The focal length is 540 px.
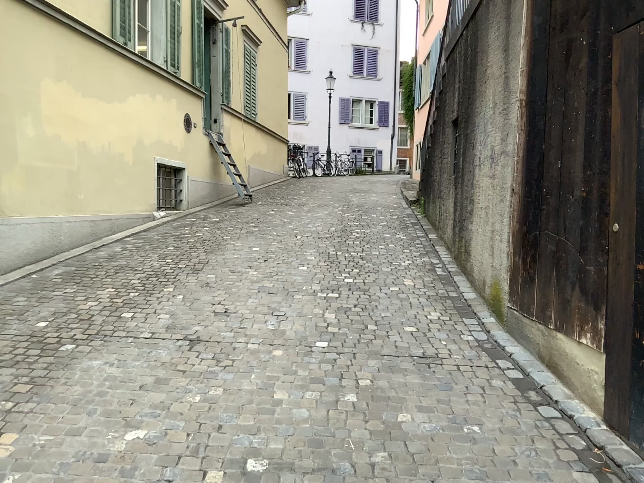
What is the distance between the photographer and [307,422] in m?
2.89

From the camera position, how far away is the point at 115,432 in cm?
272

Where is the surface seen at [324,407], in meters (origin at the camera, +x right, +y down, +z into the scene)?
(0.04, 0.95, 3.07)

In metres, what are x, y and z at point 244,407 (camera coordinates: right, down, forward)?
(-0.41, 0.93, 3.03)

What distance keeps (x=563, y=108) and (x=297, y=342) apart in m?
2.43

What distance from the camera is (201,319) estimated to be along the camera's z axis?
14.4 feet

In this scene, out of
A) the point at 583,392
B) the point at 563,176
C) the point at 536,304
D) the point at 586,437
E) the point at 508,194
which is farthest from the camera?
the point at 508,194

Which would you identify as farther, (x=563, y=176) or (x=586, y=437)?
(x=563, y=176)

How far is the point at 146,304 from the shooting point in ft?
15.4

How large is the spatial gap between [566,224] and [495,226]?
1.30 metres

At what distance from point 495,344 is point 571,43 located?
2.24 meters

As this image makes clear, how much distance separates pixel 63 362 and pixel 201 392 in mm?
1015

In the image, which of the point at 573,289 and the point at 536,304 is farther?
the point at 536,304

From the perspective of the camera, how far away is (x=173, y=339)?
156 inches

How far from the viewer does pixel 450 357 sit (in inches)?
154

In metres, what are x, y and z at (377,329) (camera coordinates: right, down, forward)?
(0.50, 0.72, 4.38)

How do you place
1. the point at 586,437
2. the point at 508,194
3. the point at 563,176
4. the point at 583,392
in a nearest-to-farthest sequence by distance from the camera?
the point at 586,437, the point at 583,392, the point at 563,176, the point at 508,194

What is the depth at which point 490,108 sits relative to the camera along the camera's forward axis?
4.95 m

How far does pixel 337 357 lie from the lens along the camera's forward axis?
3787 millimetres

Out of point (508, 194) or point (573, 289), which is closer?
point (573, 289)

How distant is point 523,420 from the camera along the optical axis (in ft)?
9.94

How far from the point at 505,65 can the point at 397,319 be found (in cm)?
234

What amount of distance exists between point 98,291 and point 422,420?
3283 millimetres
